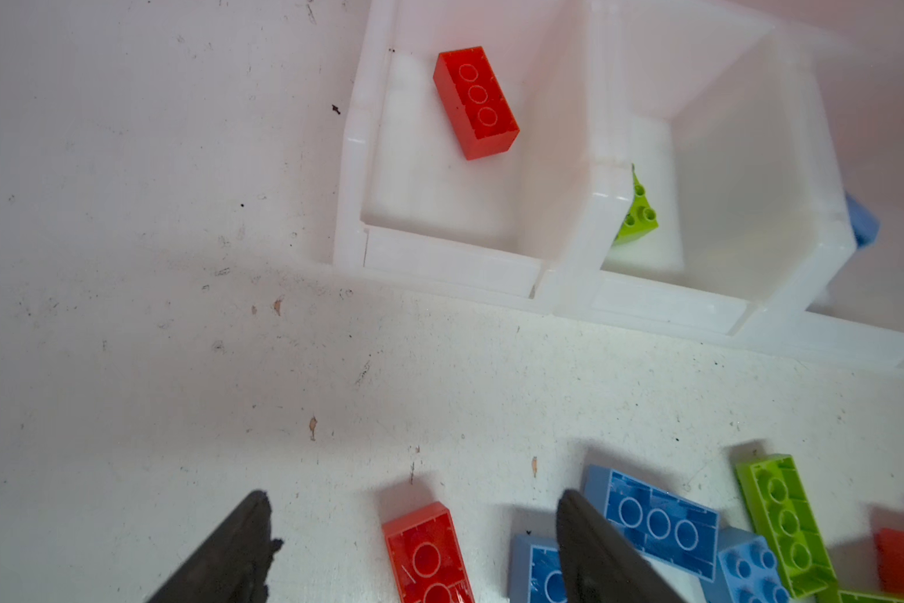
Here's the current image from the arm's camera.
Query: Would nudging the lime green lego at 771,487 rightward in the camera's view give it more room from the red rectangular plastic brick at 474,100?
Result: yes
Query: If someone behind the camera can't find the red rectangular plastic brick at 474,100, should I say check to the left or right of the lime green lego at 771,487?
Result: left
